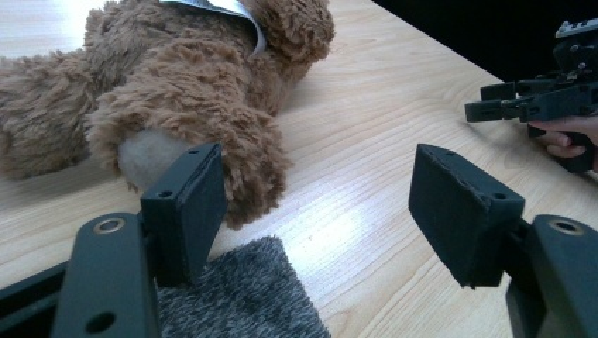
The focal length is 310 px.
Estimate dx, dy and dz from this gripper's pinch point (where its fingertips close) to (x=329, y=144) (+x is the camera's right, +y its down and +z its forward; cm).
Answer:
(2.5, -2.0, 19.0)

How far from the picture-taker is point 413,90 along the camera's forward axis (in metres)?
0.418

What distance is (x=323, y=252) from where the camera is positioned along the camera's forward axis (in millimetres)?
216

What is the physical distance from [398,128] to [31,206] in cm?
32.6

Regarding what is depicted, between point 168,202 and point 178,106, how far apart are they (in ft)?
0.222

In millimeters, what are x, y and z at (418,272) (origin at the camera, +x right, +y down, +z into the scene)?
(87, 76, 223)

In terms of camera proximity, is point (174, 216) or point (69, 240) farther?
point (69, 240)

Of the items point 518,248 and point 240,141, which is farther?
point 240,141

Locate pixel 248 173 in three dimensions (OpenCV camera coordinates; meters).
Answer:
(-0.021, 0.002, 0.127)

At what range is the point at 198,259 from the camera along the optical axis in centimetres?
8.3

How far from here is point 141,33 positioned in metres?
0.180

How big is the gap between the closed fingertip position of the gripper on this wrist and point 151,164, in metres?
0.066

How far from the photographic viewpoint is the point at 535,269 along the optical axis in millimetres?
61

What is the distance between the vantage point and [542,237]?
0.207 ft

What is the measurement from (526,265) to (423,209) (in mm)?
35

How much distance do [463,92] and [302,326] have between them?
42.7cm

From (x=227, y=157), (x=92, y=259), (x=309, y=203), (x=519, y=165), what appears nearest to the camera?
(x=92, y=259)

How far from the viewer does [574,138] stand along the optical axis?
1.137 feet

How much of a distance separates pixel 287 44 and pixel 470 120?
29.1 centimetres

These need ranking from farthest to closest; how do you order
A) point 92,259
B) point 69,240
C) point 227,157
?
point 69,240, point 227,157, point 92,259

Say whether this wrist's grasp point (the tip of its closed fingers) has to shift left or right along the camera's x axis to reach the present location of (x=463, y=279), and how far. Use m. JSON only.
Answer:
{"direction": "right", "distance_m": 0.038}

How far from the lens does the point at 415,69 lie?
0.468 metres

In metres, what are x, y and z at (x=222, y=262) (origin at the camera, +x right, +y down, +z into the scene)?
(-0.044, 0.053, 0.173)

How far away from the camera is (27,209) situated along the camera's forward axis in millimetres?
188

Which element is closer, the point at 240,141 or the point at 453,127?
the point at 240,141

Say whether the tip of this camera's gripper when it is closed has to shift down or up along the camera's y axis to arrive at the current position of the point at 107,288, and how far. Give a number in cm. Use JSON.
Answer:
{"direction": "down", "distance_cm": 2.6}

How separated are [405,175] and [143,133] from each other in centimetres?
23.8
